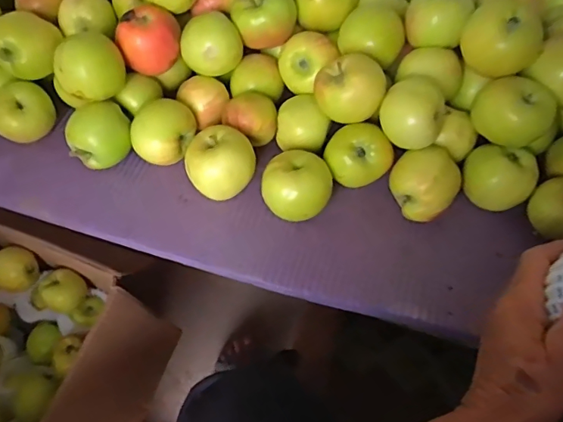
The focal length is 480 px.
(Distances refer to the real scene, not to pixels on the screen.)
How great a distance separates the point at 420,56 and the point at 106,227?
1.170 ft

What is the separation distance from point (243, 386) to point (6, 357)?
45.9 cm

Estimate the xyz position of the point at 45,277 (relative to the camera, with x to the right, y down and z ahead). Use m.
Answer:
(-0.343, 0.097, 0.668)

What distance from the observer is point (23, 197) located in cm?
51.1

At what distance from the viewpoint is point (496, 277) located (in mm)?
455

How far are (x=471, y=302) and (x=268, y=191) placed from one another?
0.206 meters

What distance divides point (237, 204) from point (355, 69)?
17.1 centimetres

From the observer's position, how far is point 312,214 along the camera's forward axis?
0.449m

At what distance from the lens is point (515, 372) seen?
0.962 feet

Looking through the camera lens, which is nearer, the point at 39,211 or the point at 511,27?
the point at 511,27

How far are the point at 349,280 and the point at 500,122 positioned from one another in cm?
19.7

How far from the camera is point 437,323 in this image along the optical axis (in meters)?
0.407

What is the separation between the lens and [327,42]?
1.600ft

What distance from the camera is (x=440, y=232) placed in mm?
465

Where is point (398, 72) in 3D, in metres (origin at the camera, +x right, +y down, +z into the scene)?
(0.116, -0.139, 0.485)

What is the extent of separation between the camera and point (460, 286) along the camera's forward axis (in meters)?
0.439

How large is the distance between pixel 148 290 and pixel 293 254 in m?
0.448

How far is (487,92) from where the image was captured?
0.452m

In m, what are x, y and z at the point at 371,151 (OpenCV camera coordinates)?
(0.083, -0.055, 0.448)

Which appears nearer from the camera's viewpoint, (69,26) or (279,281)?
(279,281)
